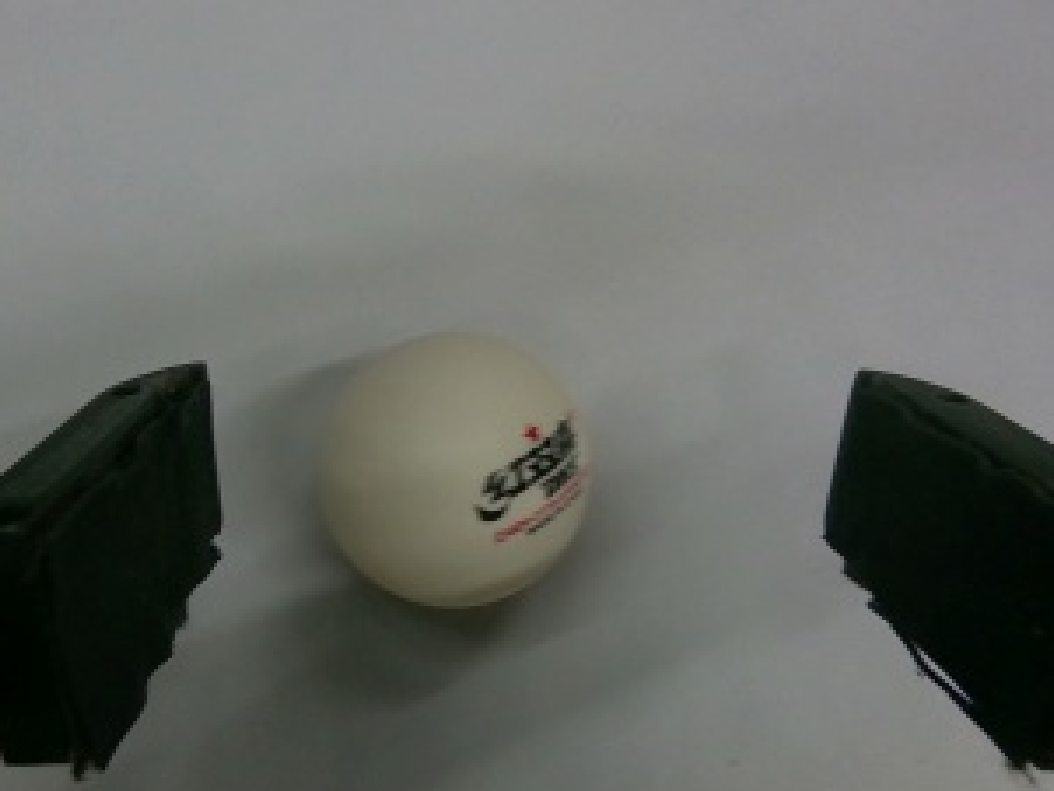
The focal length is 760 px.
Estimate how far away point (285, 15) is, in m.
0.17
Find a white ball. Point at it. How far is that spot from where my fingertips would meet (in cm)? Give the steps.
Where the fingertips would meet: at (524, 425), depth ≈ 11.2 cm
White ball: at (456, 442), depth ≈ 9.5 cm
Ahead = object depth - fingertip depth = 9.5 - 11.2 = -1.7 cm
Right of the fingertips ≈ -1.0 cm
Down from the fingertips ≈ 0.1 cm
Distance = √(ahead² + right² + down²) = √((-1.7)² + (-1.0)² + 0.1²) = 2.0 cm
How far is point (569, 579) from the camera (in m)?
0.13
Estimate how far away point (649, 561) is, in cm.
13.1
